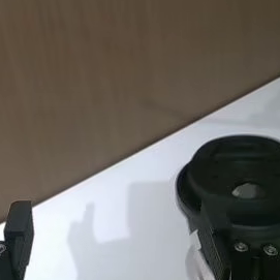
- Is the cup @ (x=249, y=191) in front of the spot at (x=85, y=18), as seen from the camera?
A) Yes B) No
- A
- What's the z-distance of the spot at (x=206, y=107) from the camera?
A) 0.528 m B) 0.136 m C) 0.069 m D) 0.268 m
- A
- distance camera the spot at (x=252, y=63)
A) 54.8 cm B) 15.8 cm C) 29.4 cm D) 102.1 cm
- A
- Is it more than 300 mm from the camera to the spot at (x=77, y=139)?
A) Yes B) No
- A
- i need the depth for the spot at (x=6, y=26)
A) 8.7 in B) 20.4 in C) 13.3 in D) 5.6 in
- C
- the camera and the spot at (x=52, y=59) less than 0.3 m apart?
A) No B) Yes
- A
